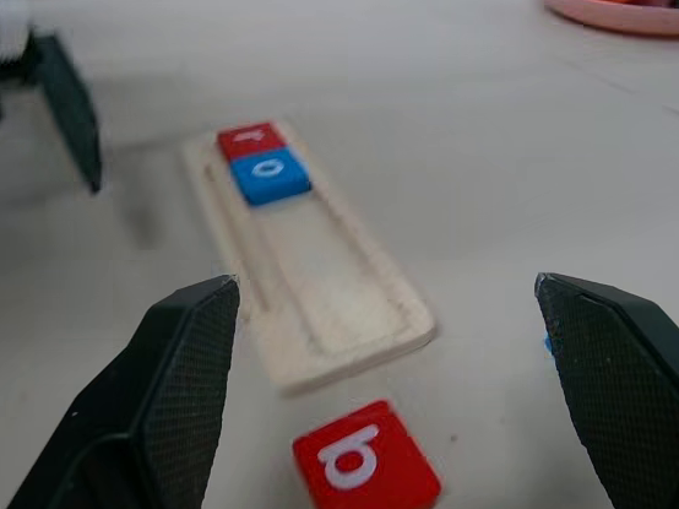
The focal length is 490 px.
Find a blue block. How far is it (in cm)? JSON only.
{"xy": [272, 176], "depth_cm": 22.7}
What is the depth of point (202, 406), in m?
0.078
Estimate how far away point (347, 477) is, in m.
0.126
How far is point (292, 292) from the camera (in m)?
0.181
